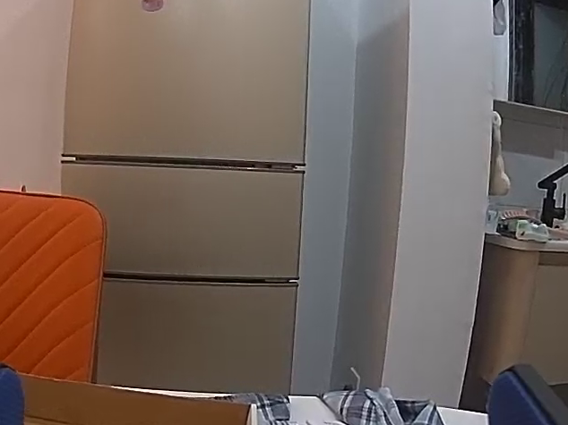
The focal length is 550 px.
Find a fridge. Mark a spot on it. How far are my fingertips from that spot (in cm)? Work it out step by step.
Where the fingertips would meet: pixel (256, 359), depth ≈ 12.9 cm
Fridge: pixel (187, 80), depth ≈ 114.2 cm
Ahead = object depth - fingertip depth = 114.2 - 12.9 = 101.3 cm
Right of the fingertips ≈ -13.7 cm
Down from the fingertips ≈ -30.8 cm
Total distance = sqrt(ahead^2 + right^2 + down^2) = sqrt(101.3^2 + (-13.7)^2 + (-30.8)^2) = 106.8 cm
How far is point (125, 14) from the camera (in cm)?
111.8
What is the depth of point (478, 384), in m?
1.49
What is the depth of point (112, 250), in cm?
115.4
